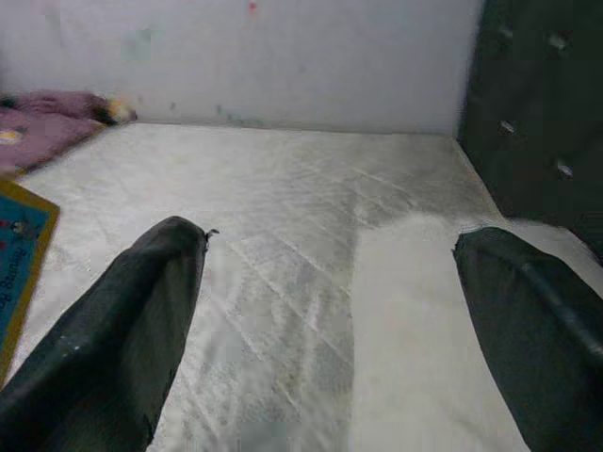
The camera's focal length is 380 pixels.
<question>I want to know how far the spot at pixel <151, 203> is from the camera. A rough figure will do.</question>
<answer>Approximately 91 cm.</answer>
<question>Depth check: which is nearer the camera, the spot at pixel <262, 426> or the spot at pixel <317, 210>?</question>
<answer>Should be the spot at pixel <262, 426>.</answer>
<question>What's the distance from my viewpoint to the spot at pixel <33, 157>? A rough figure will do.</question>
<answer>Roughly 111 cm from the viewpoint.</answer>
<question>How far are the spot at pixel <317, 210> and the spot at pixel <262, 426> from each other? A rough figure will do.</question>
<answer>I'd say 51 cm.</answer>
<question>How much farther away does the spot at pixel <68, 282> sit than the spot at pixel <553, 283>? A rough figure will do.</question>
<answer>The spot at pixel <68, 282> is 60 cm farther back.</answer>
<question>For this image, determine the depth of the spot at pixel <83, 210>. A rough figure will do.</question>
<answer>It's about 89 cm away.</answer>
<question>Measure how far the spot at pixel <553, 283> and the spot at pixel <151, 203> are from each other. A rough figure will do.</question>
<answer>They're about 94 cm apart.</answer>
